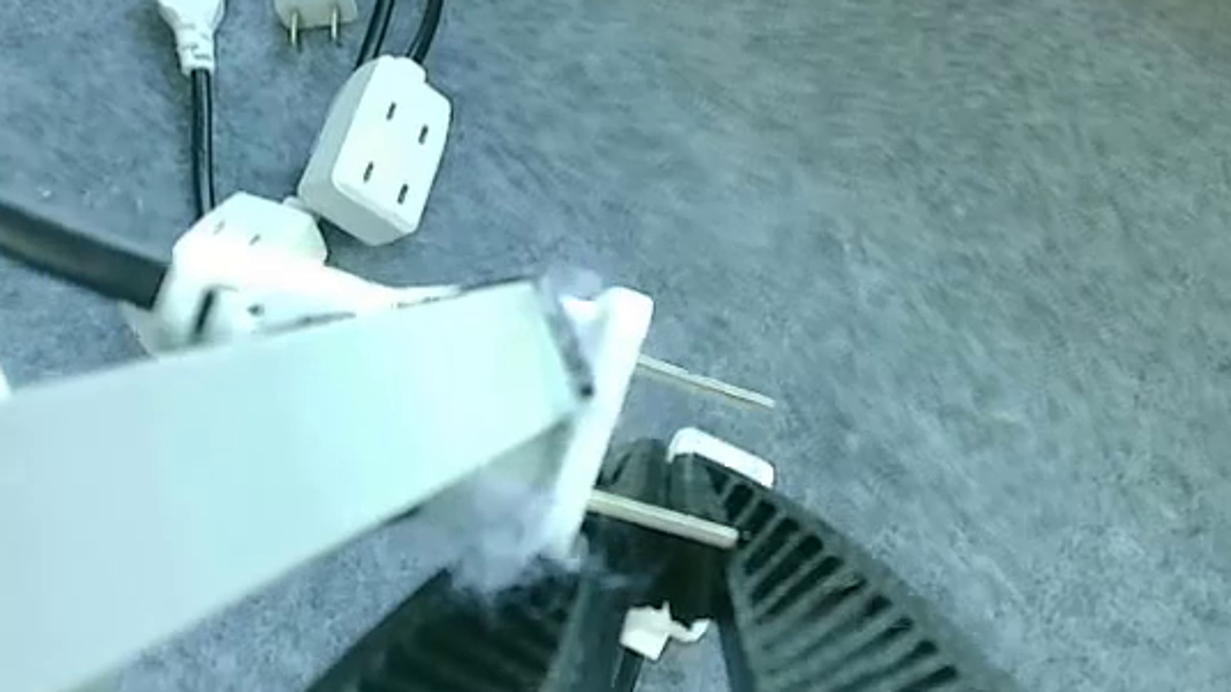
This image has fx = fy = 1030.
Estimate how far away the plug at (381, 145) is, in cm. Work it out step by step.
Real size ~ 5.4 cm
Edge pixels: (347, 230), (415, 65)
Apparent size = sqrt((415 - 347)**2 + (230 - 65)**2) = 178 px
Depth = focal length * real size / apparent size = 1030 * 5.4 / 178 = 31.2 cm
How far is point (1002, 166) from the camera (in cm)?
34.7
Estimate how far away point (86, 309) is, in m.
0.296
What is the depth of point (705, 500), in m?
0.116
